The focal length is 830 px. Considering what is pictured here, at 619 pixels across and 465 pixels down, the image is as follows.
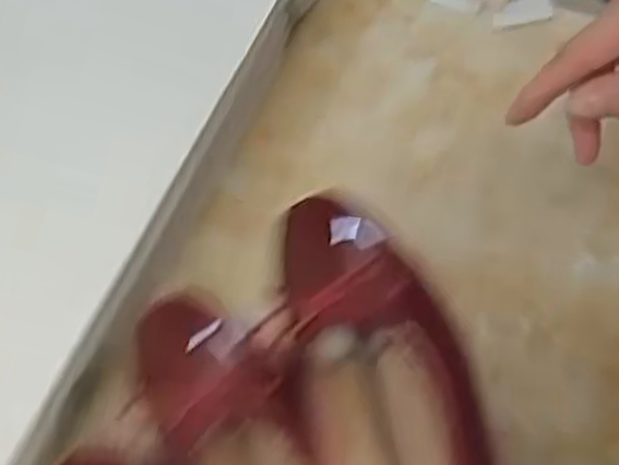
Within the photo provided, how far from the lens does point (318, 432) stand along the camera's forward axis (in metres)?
0.391

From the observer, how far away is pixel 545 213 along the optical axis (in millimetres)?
499

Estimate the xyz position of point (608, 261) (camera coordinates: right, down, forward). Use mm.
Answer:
(175, 16, 483)

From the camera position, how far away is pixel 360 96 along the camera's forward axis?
53.5 cm

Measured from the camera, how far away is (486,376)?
0.469 metres

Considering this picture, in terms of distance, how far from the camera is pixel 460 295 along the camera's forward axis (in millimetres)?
487

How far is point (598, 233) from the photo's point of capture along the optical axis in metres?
0.490

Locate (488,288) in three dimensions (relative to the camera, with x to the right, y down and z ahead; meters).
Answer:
(0.105, 0.032, 0.488)

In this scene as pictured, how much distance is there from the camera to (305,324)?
39.6cm

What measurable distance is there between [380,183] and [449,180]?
0.043 meters

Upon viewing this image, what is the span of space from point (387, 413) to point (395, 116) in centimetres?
21.5

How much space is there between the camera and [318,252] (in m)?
0.404

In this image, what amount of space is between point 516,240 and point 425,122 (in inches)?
3.77

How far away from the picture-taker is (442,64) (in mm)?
538

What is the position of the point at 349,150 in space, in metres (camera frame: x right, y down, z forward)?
(0.026, -0.053, 0.527)
